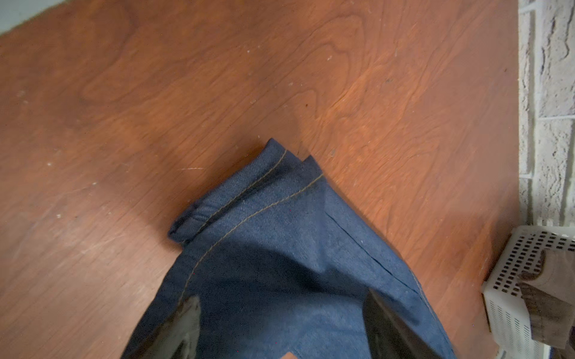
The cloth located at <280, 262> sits 0.164 m from the camera.
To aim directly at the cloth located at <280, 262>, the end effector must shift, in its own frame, down.
